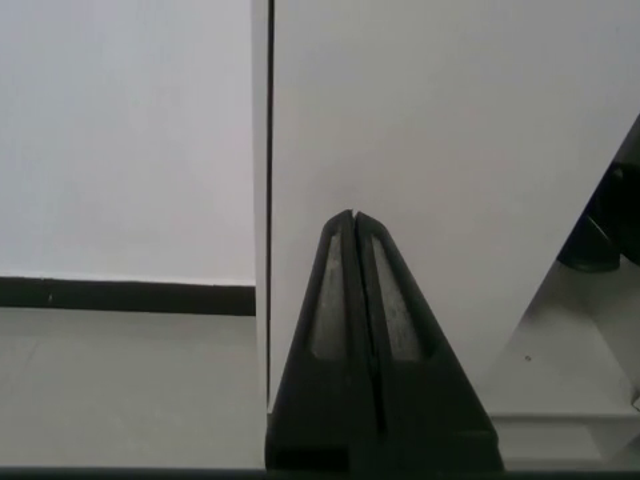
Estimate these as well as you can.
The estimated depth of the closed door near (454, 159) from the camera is 6.3 inches.
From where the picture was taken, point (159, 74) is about 12.6 inches away.
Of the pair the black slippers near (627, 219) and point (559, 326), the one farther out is point (559, 326).
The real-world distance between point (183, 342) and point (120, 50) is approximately 10.8 inches.
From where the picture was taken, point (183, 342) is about 17.5 inches away.
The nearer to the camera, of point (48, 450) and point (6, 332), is point (48, 450).
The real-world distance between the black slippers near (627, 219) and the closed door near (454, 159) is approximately 8.0 inches.
